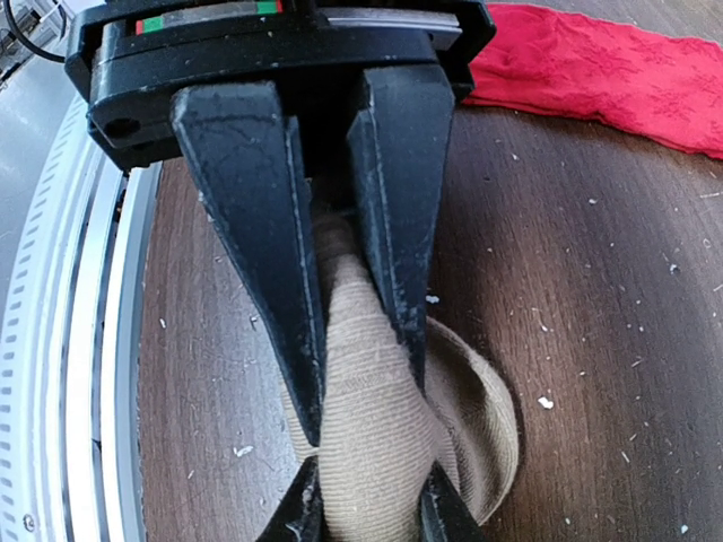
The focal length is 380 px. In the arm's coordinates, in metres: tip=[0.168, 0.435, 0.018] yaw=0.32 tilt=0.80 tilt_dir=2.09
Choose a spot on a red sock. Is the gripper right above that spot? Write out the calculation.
Red sock: pixel (628, 78)
Going straight down, the gripper lands at: (372, 473)
Offset right in the image ≈ 0.119 m
Offset up in the image ≈ 0.141 m
Image right, in the arm's axes = (cos(yaw), sin(yaw)) = (cos(0.32), sin(0.32)) = (0.949, 0.315)
Image up, in the arm's axes = (-sin(yaw), cos(yaw)) = (-0.315, 0.949)
Move = offset right × image right + offset up × image up = 0.119 × (0.949, 0.315) + 0.141 × (-0.315, 0.949) = (0.069, 0.171) m
Target = tip + move = (0.168, 0.435) + (0.069, 0.171) = (0.237, 0.606) m
Distance to move = √(0.069² + 0.171²) = 0.184 m
Lined up (within 0.02 m)? 0.184 ≥ 0.02, so no
